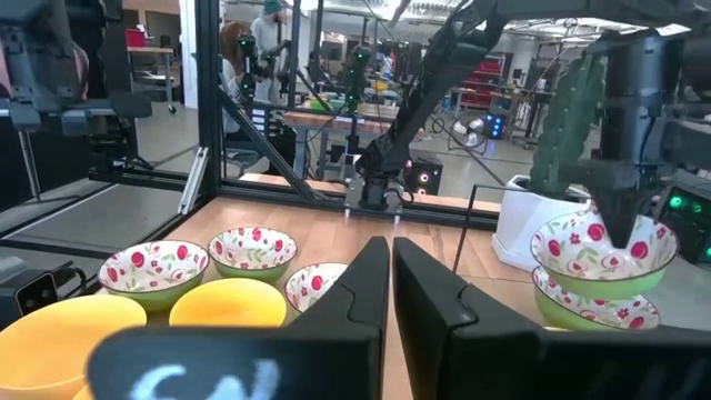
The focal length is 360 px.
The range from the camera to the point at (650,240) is 38.0cm.
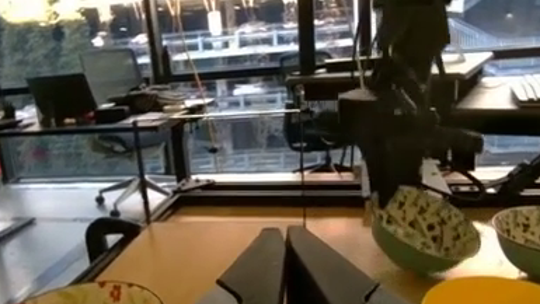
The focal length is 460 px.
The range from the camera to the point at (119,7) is 331.0cm.
